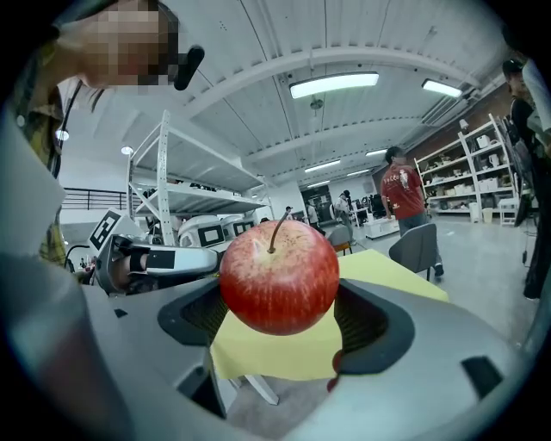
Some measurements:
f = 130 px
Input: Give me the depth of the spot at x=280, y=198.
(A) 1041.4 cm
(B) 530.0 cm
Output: (B) 530.0 cm
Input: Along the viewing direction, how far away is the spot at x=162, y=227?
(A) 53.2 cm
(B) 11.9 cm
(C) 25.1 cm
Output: (A) 53.2 cm
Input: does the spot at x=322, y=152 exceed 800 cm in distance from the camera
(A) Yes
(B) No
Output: (B) No
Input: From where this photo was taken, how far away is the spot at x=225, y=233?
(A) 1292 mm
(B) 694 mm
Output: (A) 1292 mm
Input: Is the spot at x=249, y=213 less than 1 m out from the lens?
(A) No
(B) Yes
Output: (A) No
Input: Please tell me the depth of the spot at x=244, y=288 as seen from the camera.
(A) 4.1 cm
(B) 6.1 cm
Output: (B) 6.1 cm
